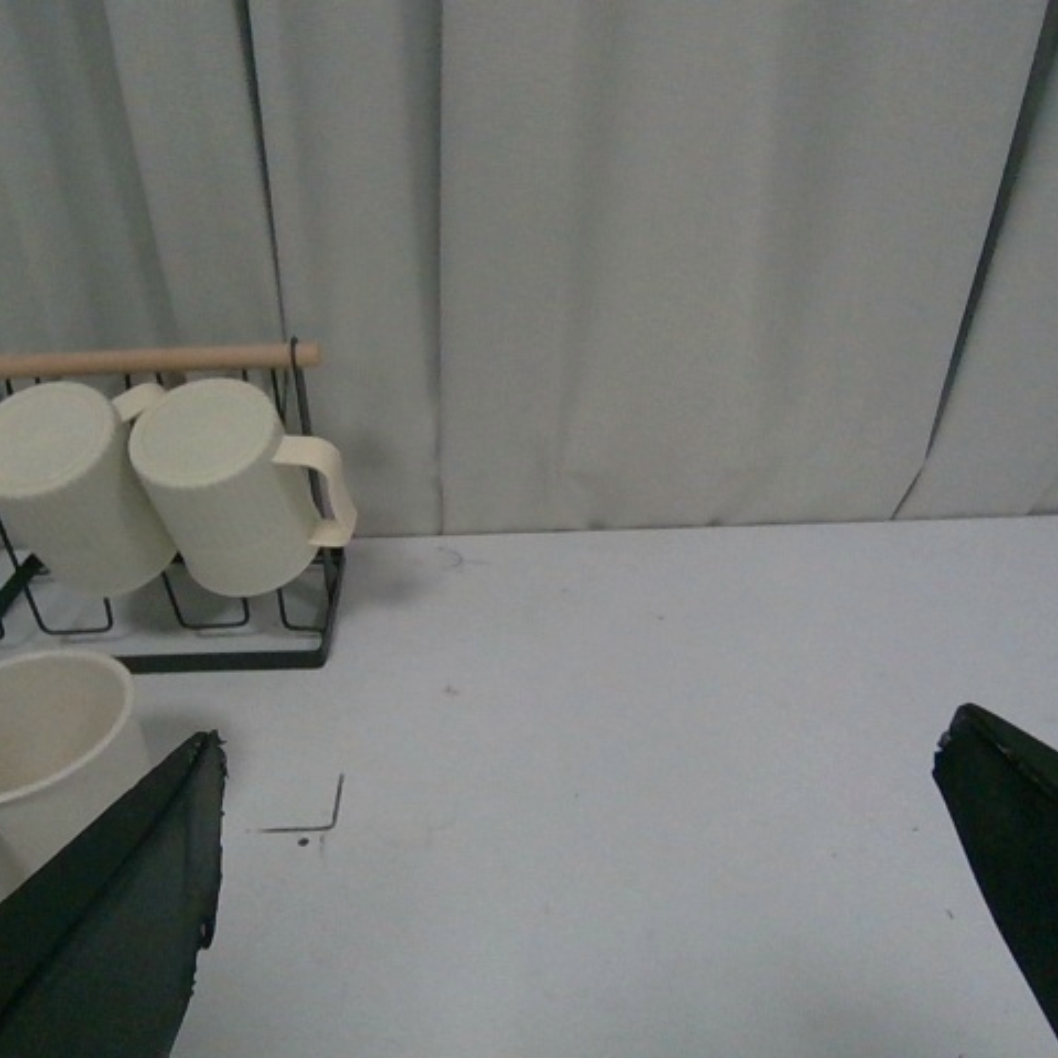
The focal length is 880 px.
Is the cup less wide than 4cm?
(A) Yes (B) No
B
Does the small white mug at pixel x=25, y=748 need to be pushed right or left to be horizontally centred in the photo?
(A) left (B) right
B
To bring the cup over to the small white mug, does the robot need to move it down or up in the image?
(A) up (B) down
B
